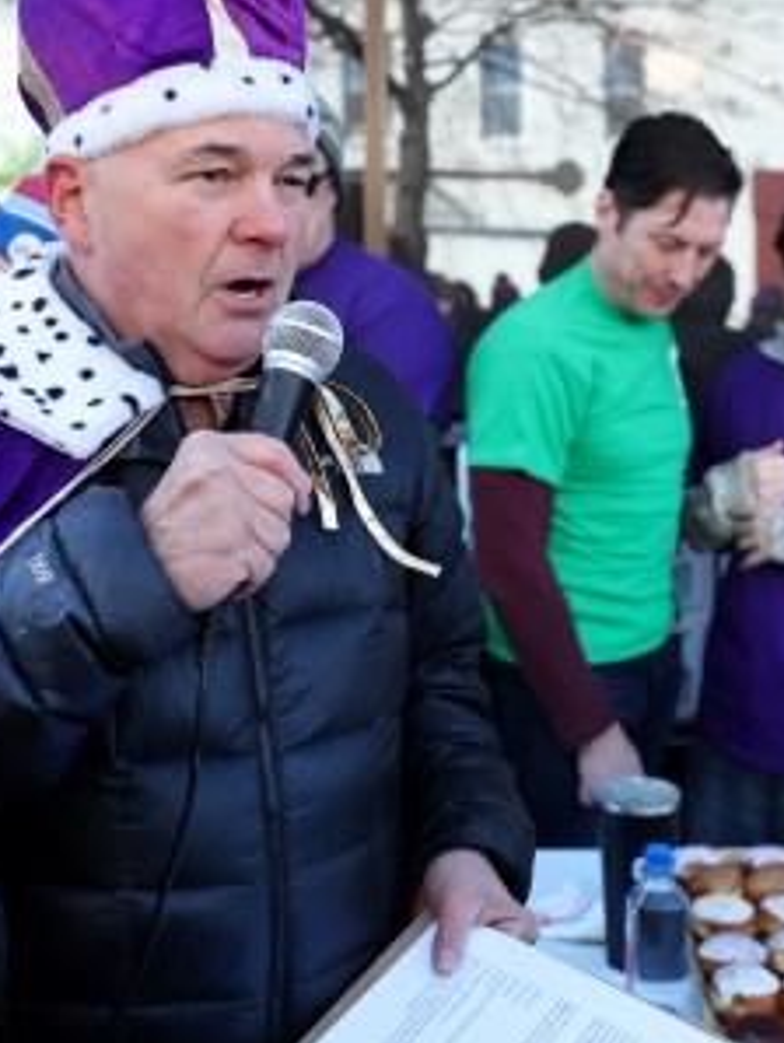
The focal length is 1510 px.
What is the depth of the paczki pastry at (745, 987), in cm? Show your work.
Edges: (709, 989), (781, 989)
Physical span: about 10.9 cm
Span in the image = 781 - 709 = 72 px
Distance = focal length * physical span / span in the image = 1510 * 10.9 / 72 = 228.6 cm
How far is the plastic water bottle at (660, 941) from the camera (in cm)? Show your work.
Edges: (660, 843), (673, 1012)
Physical span: about 26.5 cm
Span in the image = sqrt((673 - 660)^2 + (1012 - 843)^2) = 169 px
Distance = focal length * physical span / span in the image = 1510 * 26.5 / 169 = 236.8 cm
